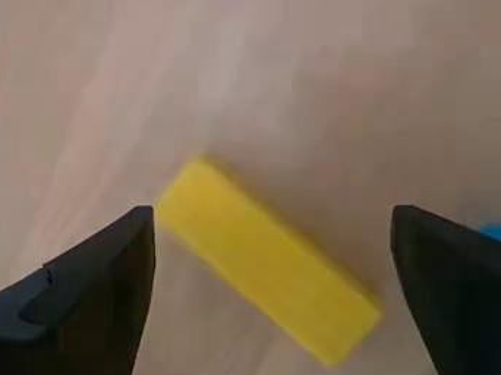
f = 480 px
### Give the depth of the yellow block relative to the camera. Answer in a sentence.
Its depth is about 141 mm.

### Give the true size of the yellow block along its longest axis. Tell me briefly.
72 mm.

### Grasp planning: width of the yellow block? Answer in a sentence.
That'd be about 25 mm.

